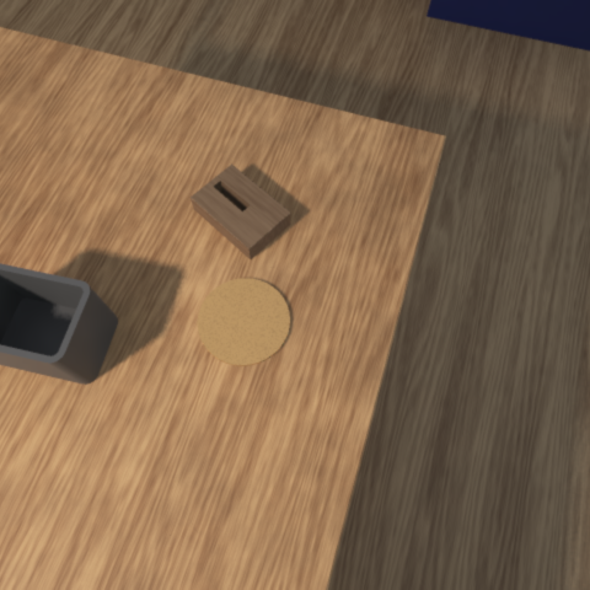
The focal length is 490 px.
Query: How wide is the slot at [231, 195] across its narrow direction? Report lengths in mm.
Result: 12
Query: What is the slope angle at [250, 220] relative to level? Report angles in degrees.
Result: 0
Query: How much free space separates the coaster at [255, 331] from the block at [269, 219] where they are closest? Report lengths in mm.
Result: 24
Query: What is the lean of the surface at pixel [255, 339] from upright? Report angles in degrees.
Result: 90
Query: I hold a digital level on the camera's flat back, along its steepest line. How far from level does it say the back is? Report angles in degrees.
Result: 23
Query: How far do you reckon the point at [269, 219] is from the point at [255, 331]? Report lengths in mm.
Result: 123
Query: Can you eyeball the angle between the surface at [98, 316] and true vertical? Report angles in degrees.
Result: 0
